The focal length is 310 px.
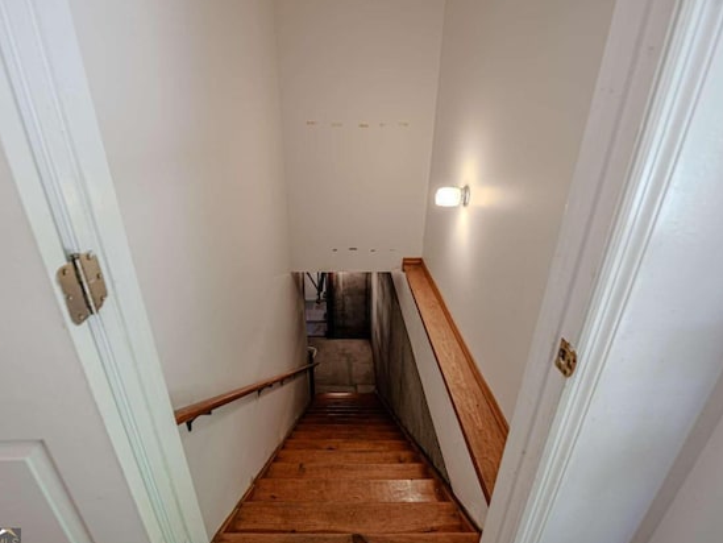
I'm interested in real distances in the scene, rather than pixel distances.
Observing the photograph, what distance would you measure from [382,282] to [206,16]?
151 inches

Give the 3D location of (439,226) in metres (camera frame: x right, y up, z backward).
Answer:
(0.60, 0.35, -2.40)

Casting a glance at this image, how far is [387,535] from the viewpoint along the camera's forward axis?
46.8 inches

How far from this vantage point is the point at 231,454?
53.7 inches

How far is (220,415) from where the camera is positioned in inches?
50.2

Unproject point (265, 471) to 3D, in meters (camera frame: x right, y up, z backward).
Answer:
(-0.58, -1.20, -1.82)

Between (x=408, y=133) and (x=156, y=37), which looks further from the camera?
(x=408, y=133)

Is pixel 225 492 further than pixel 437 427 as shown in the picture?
No

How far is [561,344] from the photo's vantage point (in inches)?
22.5

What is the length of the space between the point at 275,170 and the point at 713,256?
2.34 meters

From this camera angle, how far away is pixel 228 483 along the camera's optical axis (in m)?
1.31

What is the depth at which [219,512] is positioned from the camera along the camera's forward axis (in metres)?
1.21

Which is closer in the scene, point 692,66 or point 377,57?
point 692,66

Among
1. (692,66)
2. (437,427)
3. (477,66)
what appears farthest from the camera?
(437,427)

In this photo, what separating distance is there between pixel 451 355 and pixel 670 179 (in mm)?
1444

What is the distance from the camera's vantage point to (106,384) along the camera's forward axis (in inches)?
21.7

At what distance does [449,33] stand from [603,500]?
8.23ft

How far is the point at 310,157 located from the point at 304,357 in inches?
97.7

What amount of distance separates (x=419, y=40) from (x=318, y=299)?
5.88m

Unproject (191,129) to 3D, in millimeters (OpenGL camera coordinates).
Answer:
(-569, 472, -1027)

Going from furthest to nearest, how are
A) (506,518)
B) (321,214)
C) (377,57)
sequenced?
(321,214) > (377,57) > (506,518)

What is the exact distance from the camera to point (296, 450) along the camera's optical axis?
7.65ft

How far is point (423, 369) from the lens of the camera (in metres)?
2.40
